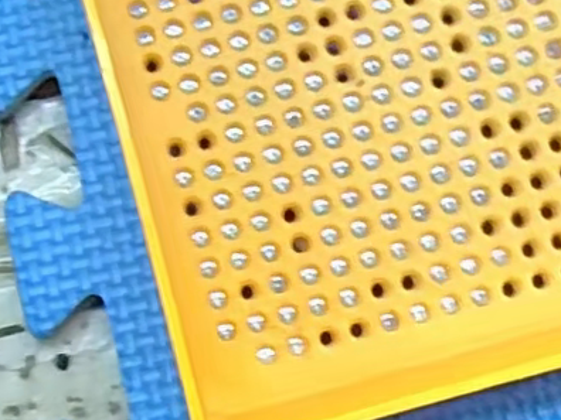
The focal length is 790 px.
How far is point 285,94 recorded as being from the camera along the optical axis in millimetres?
186

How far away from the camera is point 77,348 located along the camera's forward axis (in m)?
0.19

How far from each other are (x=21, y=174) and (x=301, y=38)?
0.250 ft

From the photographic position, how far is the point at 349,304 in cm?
18.2

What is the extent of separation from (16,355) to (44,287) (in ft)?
0.07

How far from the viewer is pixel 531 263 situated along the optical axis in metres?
0.19

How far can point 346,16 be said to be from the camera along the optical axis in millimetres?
190

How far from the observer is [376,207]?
0.18m

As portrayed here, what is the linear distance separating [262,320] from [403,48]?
0.233 ft

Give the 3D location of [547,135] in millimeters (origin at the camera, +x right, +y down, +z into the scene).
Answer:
(60, -18, 193)

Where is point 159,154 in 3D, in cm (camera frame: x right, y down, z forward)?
(-2.8, -1.3, 17.9)

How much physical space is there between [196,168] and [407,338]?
0.195ft

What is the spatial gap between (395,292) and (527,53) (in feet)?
0.21

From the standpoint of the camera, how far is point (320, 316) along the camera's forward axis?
181 millimetres

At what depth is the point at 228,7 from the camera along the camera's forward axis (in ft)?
0.61

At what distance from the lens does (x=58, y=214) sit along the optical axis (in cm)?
18.4

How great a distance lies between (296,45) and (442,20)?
35 millimetres

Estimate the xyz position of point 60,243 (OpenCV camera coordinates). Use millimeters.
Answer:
(-52, 8, 183)
